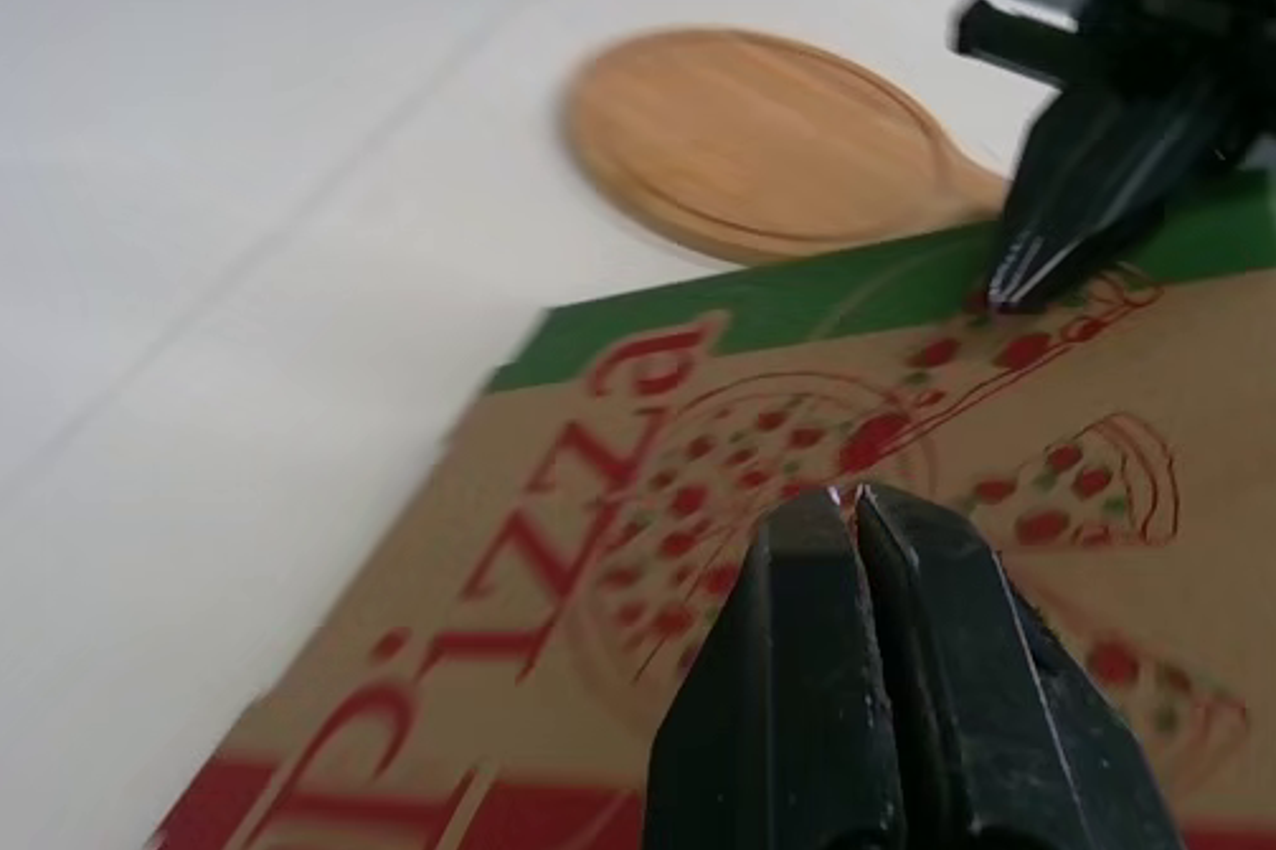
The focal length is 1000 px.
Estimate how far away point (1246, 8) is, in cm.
18.7
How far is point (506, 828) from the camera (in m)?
0.158
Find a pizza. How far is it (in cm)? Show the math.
Location: (1099, 488)
Endpoints: (966, 488), (1172, 477)
Span in the image = √((1172 - 966)² + (488 - 477)²) = 206 px
Physical span ≈ 3.3 cm
Distance = focal length · physical span / span in the image = 1000 · 3.3 / 206 = 16.0 cm
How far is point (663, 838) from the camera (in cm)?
6.1
